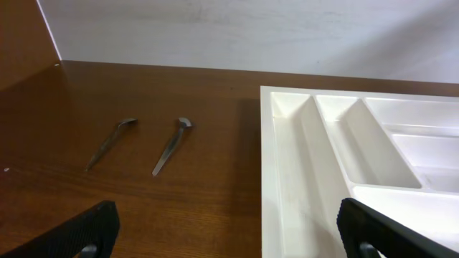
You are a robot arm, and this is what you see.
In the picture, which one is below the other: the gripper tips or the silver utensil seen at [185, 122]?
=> the gripper tips
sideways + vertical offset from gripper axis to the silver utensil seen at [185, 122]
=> 81 mm left, then 100 mm down
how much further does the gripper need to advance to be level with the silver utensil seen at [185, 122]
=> 308 mm
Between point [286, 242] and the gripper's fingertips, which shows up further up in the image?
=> the gripper's fingertips
